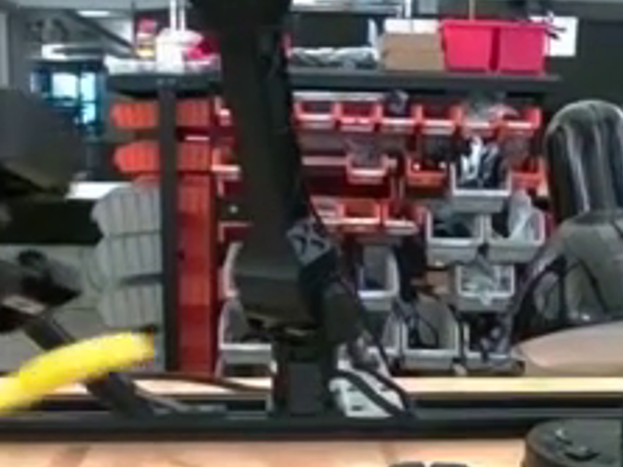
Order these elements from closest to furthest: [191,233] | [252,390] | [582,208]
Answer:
[582,208], [252,390], [191,233]

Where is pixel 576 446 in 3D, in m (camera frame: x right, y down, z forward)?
(0.196, 0.157, 0.649)

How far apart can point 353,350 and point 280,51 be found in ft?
0.833

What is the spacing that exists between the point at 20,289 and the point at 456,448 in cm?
42.9

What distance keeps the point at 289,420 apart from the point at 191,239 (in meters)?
1.848

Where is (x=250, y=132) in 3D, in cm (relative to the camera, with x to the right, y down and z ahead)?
(-4.5, -7.3, 68.9)

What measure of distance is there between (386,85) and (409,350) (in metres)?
0.650

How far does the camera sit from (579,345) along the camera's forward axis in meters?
0.505

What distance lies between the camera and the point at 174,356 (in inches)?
101.62

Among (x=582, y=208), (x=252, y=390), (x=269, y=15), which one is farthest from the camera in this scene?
(x=252, y=390)

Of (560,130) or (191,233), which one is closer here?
(560,130)

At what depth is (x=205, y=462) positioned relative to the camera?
2.267ft

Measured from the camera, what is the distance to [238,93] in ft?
2.232

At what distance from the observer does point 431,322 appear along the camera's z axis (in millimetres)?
2303

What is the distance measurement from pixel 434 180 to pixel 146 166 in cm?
89.7

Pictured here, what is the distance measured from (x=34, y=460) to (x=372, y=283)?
1589 mm

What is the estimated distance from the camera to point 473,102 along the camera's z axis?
2.260 metres

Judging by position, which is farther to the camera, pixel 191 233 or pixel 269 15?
pixel 191 233

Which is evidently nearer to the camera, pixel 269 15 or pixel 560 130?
pixel 560 130

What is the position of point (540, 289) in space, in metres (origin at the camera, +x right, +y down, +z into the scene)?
(0.135, 0.033, 0.527)

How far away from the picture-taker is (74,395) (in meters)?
0.768

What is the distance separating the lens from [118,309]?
2.699m

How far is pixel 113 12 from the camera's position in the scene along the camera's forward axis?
4.592 metres
